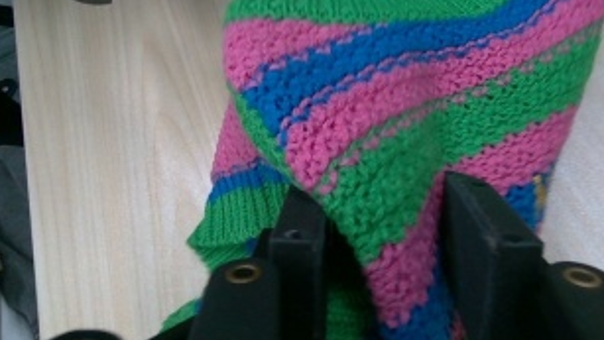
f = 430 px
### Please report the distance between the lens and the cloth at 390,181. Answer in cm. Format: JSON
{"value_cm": 8.6}

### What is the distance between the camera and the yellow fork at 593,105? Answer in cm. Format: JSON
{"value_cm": null}

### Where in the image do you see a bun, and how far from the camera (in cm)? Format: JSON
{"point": null, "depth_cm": null}

